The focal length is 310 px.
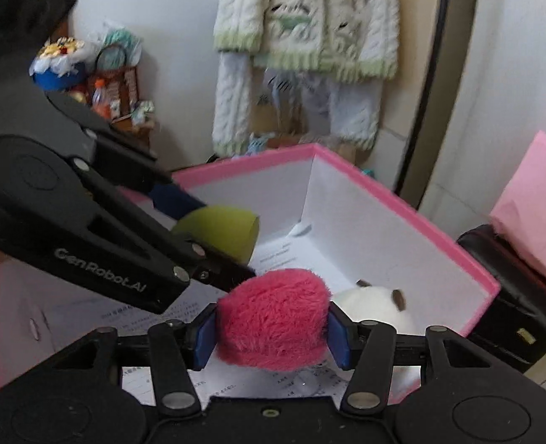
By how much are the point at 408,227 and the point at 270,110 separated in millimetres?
1266

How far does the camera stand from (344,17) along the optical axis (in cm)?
75.2

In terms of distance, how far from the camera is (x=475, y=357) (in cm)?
6.7

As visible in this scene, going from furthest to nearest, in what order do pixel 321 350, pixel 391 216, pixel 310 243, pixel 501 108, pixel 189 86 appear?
1. pixel 189 86
2. pixel 501 108
3. pixel 310 243
4. pixel 391 216
5. pixel 321 350

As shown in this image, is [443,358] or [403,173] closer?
[443,358]

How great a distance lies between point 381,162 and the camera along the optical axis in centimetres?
111.9

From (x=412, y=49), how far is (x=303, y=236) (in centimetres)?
87.3

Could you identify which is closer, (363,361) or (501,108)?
(363,361)

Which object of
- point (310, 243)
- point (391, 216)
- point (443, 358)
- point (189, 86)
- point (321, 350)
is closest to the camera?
point (443, 358)

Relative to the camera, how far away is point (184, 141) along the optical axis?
1467 mm

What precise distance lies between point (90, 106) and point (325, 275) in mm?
1062

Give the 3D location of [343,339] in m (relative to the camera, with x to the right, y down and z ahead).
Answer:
(0.025, 0.040, 0.102)

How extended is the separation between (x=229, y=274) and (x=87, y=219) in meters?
0.08

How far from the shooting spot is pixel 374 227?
0.831ft

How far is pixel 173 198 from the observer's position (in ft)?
0.62

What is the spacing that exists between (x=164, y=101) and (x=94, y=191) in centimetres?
137.2

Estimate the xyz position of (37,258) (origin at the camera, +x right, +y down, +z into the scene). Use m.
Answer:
(-0.072, 0.010, 0.076)

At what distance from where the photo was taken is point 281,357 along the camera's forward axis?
12.2 centimetres

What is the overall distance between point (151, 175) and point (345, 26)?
33.49 inches

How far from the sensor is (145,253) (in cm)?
10.5

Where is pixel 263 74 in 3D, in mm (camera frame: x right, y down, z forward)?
(-29, -452, 887)

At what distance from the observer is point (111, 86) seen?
0.95 m

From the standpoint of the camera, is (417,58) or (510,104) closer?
(510,104)
